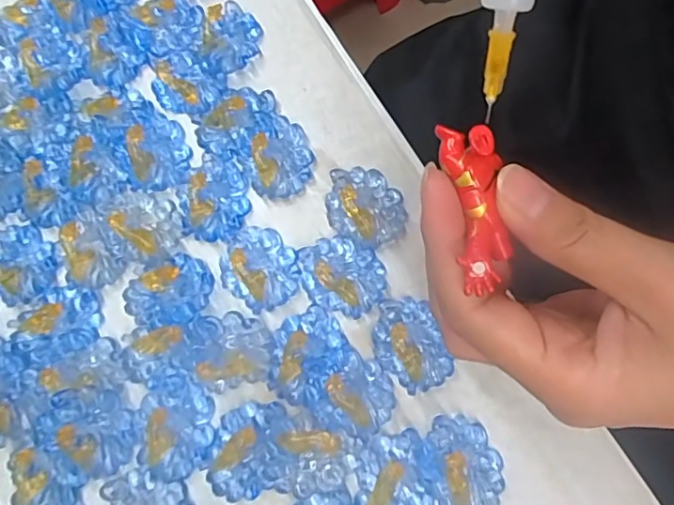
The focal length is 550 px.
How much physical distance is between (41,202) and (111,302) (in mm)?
55

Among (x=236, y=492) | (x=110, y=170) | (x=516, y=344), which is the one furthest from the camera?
(x=110, y=170)

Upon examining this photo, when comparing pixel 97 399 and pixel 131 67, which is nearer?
pixel 97 399

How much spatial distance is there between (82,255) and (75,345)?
37 millimetres

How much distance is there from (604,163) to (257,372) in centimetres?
18.6

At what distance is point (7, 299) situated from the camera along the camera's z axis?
9.88 inches

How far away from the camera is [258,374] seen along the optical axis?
23.2 centimetres

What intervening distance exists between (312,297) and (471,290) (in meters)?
0.100

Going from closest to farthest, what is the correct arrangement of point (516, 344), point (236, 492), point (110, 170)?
point (516, 344) → point (236, 492) → point (110, 170)

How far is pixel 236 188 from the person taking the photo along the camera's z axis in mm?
246

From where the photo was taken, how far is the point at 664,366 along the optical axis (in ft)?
0.448

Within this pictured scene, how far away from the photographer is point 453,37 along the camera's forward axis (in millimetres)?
343

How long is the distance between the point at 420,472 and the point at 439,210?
0.379ft

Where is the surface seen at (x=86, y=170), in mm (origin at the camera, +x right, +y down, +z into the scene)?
(-109, -37, 251)

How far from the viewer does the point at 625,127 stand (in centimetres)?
24.7

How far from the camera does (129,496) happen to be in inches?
9.24

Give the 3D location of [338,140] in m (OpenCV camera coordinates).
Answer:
(0.001, -0.051, 0.245)

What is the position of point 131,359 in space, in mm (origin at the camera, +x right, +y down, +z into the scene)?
(-82, 42, 238)

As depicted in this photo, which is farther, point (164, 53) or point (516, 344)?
point (164, 53)

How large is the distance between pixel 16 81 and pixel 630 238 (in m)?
0.277

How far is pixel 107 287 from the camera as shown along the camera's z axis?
0.250 metres

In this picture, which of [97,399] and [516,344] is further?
[97,399]

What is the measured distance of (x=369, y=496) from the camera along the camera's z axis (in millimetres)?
216
